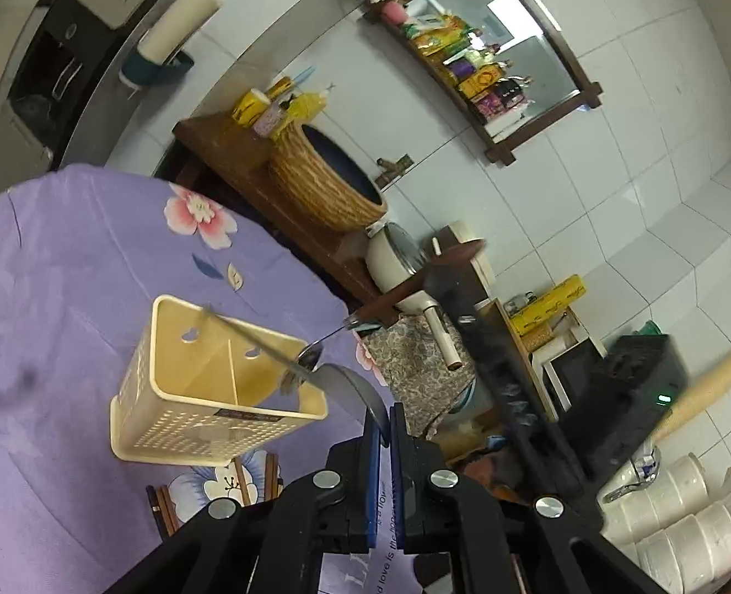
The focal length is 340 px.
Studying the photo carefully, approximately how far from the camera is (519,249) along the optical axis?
1317 millimetres

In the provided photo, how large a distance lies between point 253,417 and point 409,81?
114.8 cm

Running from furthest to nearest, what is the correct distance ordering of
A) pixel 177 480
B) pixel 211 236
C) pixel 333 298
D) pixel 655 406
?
pixel 333 298 → pixel 211 236 → pixel 177 480 → pixel 655 406

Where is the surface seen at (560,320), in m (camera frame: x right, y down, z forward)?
(0.818, 0.084, 1.254)

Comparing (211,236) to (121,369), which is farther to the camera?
(211,236)

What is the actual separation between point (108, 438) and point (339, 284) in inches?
28.29

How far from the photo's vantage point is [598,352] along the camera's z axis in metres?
0.992

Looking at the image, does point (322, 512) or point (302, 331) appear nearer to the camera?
point (322, 512)

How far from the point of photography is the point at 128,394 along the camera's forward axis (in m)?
0.192

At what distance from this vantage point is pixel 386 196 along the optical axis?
47.73 inches

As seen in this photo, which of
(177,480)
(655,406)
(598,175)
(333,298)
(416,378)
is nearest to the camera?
(655,406)

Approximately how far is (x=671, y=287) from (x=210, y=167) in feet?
5.317

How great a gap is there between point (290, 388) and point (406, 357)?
72.7cm

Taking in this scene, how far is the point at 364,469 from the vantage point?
0.080 m

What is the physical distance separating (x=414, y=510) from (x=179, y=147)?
0.942 m

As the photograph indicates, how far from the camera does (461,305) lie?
0.577 ft

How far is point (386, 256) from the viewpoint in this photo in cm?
87.8

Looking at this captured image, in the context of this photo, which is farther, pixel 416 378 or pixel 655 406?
pixel 416 378

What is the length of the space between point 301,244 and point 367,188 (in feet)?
1.181

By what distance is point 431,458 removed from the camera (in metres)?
0.086

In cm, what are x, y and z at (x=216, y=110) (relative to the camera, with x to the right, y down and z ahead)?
(-42.7, -53.9, 79.3)

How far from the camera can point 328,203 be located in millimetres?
799

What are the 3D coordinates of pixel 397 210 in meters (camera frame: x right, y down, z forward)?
(0.116, -0.326, 1.240)
